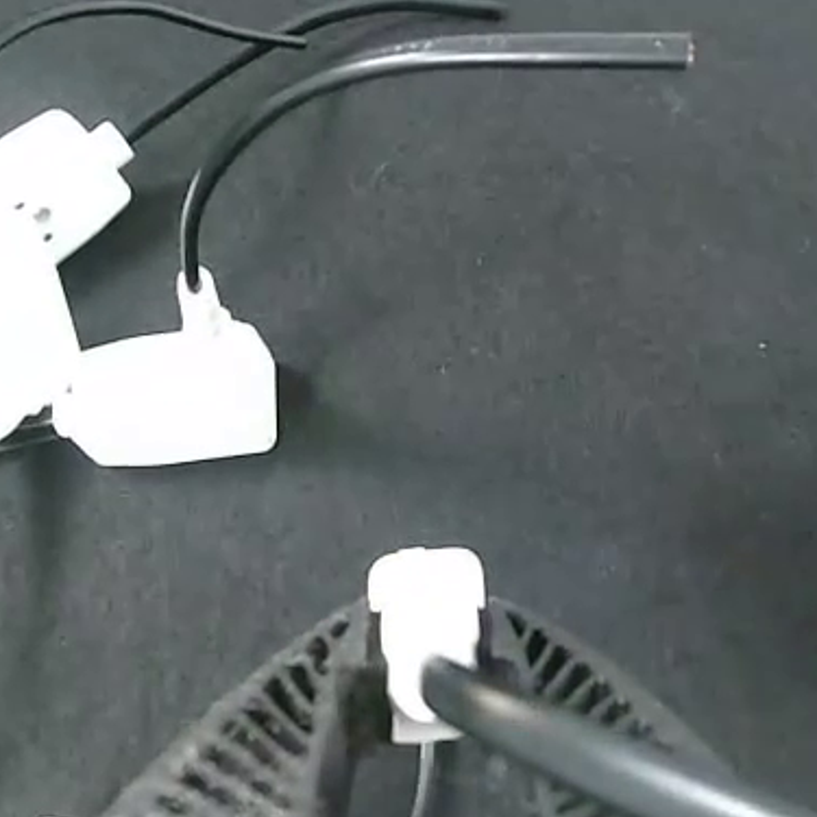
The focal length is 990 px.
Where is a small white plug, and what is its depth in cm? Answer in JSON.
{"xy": [186, 395], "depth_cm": 24.3}
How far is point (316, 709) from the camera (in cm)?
10.9
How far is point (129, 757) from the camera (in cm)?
23.0
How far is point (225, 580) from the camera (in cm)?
24.5
